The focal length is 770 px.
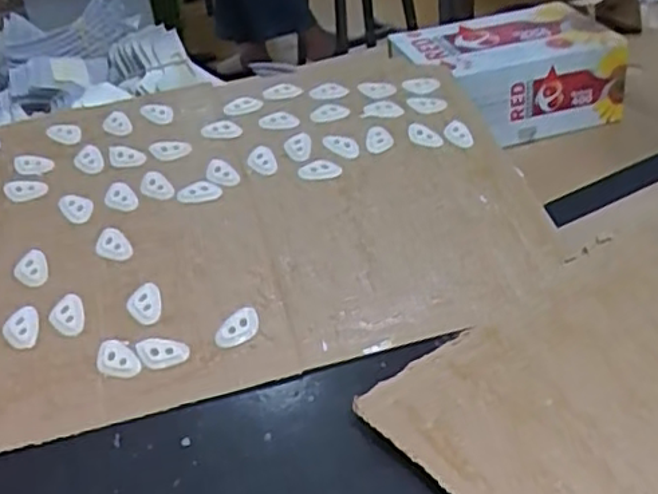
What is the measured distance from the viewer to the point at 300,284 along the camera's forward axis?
405 millimetres

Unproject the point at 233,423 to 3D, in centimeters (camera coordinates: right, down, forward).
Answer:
(-4.3, 8.1, 35.3)

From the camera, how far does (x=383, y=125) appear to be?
485 mm

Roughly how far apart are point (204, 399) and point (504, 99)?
31.4 centimetres

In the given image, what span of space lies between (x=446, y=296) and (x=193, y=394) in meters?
0.136

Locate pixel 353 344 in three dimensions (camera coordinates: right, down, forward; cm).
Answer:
(1.2, 4.8, 37.9)

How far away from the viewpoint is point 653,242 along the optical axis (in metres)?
0.423

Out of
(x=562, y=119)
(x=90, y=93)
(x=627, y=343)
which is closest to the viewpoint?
(x=627, y=343)

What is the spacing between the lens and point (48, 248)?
1.413 feet

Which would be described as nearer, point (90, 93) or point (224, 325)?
point (224, 325)

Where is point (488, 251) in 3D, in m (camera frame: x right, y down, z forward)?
(0.086, 0.002, 0.412)

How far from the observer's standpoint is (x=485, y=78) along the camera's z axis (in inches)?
21.03

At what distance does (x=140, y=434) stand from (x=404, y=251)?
0.164m

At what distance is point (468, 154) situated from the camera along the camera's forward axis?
46.5 centimetres

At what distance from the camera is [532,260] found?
0.409m

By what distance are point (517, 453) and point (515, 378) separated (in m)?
0.042

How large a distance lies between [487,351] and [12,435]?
0.220m

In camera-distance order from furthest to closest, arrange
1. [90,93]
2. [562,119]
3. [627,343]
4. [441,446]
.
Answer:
[562,119] → [90,93] → [627,343] → [441,446]

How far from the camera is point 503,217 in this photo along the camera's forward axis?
0.429 m

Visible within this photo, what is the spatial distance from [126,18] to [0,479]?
0.424 m

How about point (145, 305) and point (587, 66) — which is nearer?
point (145, 305)

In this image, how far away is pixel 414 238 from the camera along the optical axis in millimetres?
420

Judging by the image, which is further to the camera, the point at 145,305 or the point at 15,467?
the point at 145,305
